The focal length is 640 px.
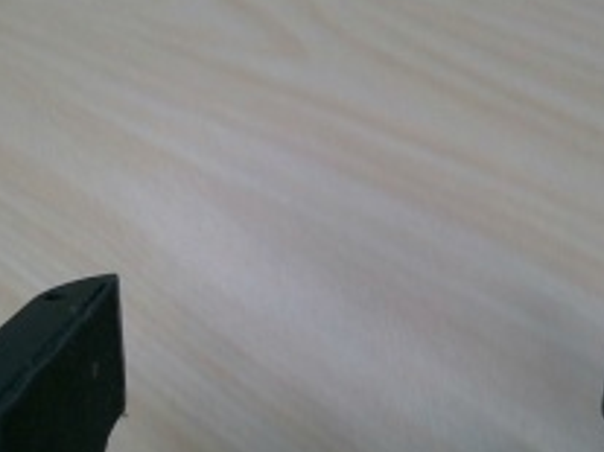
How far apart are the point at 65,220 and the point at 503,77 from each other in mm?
124

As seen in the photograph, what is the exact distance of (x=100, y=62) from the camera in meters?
0.195

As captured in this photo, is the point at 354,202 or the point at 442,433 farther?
the point at 354,202

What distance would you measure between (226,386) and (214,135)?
7.2 centimetres

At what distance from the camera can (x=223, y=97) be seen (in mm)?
182

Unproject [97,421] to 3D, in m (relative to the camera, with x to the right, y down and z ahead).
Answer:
(-0.028, 0.027, 0.086)

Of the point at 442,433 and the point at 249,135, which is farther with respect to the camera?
the point at 249,135

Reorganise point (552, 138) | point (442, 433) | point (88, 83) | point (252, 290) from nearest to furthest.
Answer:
point (442, 433)
point (252, 290)
point (552, 138)
point (88, 83)

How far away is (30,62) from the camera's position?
0.646 feet

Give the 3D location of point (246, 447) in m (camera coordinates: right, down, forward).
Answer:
(-0.011, 0.044, 0.122)

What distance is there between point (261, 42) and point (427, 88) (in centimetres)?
5.3

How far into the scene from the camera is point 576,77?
178mm

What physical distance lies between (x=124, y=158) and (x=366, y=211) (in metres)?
0.066

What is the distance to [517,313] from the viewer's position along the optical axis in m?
0.136

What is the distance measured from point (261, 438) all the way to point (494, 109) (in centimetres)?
10.6

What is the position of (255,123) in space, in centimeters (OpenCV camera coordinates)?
(-1.3, -2.8, 17.5)

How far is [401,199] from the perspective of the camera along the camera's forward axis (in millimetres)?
156

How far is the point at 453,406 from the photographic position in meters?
0.124

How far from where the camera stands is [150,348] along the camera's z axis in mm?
137

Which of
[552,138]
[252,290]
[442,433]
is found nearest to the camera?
[442,433]

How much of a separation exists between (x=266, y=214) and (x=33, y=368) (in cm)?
9.1

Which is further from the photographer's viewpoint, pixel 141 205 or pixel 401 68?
pixel 401 68

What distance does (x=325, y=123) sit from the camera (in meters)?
0.173
